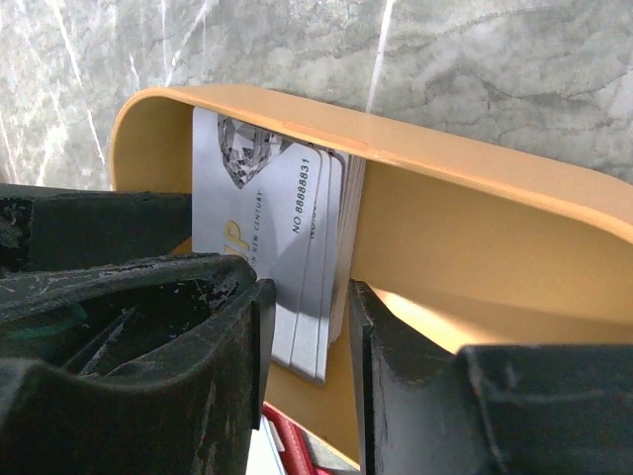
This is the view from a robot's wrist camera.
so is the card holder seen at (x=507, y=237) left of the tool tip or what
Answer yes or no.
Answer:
No
